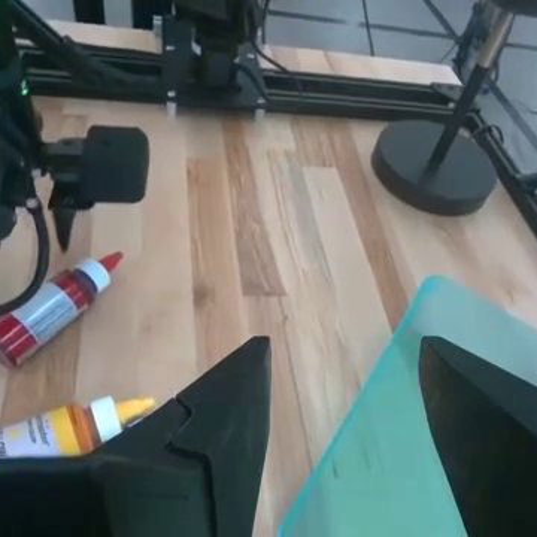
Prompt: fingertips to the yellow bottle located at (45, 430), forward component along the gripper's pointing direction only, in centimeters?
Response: 14.6 centimeters.

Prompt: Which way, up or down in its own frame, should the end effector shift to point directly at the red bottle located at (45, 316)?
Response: Down.

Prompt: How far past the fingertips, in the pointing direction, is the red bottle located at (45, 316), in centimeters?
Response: 21.9 centimeters.

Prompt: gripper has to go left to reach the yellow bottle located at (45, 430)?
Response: Yes.

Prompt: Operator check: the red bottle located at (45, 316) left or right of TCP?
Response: Left.

